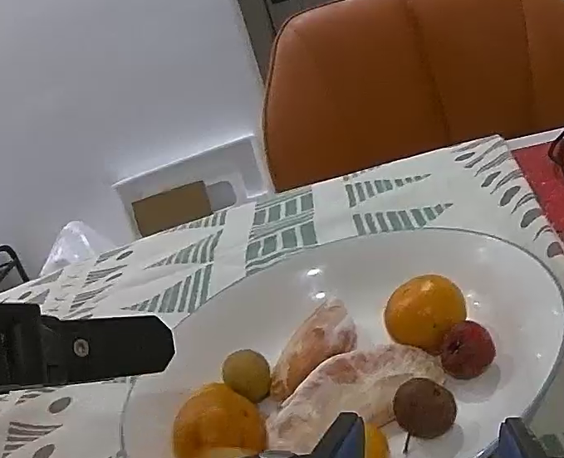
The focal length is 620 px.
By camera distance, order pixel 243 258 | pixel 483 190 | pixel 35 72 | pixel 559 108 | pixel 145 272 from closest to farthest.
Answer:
pixel 483 190
pixel 243 258
pixel 145 272
pixel 559 108
pixel 35 72

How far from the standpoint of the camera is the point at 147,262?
560 millimetres

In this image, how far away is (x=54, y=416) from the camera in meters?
0.375

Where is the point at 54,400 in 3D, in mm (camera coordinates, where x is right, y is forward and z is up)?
(-159, 391, -110)

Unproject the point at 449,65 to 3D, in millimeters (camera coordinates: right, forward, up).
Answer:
(220, 802, 225)

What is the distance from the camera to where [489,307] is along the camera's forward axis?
0.280 meters

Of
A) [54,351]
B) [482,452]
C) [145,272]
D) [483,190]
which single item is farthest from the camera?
[145,272]

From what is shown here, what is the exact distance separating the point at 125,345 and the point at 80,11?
1797mm

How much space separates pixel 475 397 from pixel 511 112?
0.633 metres

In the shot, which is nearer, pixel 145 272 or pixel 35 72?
pixel 145 272

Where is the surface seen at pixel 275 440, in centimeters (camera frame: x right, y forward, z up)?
(-0.5, 25.0, -8.7)

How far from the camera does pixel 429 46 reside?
2.642 feet

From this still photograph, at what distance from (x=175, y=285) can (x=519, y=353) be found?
0.298 meters

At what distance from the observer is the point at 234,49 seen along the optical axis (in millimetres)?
1732

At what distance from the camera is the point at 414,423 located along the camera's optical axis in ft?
0.762

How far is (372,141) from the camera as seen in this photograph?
79.0cm

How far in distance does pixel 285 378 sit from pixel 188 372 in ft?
0.181

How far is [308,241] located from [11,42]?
1.678 meters

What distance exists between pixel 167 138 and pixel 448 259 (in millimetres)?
1616

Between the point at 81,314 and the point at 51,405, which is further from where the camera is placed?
the point at 81,314

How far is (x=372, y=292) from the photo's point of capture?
340 millimetres

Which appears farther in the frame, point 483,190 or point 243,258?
point 243,258

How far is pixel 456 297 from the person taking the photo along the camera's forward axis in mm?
279
